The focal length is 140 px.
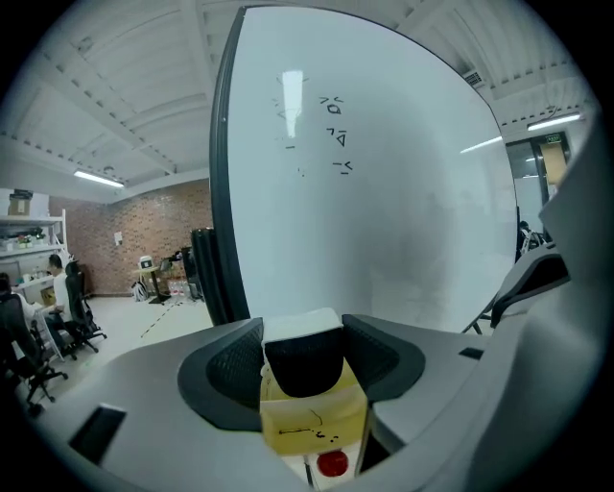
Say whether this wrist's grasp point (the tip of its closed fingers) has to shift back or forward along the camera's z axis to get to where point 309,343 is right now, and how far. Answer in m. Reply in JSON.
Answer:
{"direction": "back", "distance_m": 0.032}

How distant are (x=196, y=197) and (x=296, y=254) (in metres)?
3.60

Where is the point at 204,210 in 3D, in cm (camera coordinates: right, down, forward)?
(-216.4, -70.2, 272.2)

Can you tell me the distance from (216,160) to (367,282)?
20.8 cm

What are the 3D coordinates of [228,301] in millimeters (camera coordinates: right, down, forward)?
(-77, 59, 131)

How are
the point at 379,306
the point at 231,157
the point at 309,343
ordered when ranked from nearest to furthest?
the point at 309,343 < the point at 231,157 < the point at 379,306

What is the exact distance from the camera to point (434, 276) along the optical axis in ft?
0.51

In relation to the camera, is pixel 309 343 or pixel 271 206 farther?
pixel 271 206

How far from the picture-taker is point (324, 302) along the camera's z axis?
0.15m

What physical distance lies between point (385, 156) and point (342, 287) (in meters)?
0.16

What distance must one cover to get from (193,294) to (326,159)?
313.8 cm

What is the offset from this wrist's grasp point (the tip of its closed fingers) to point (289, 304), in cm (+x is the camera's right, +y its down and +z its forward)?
(-2.5, 1.1, 3.5)

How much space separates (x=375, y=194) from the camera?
0.15m

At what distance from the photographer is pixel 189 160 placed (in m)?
2.33

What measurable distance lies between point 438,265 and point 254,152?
0.26m

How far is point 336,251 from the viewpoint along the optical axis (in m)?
0.15

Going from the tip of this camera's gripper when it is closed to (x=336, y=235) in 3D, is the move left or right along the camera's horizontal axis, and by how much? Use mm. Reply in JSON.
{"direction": "right", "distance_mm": 24}

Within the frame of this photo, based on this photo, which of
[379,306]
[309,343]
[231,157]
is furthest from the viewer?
[379,306]

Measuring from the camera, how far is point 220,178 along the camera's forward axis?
12.1cm

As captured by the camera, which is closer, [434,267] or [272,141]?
[272,141]

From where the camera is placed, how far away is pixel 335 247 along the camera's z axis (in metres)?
0.15

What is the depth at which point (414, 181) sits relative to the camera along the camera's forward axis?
0.505 ft

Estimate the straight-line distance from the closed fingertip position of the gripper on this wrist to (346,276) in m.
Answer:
0.06

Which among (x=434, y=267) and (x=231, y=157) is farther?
(x=434, y=267)

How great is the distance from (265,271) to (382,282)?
5.34 inches

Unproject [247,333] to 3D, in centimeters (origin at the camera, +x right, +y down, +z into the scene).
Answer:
(-3.1, 5.0, 6.9)

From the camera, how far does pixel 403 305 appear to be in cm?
14.3
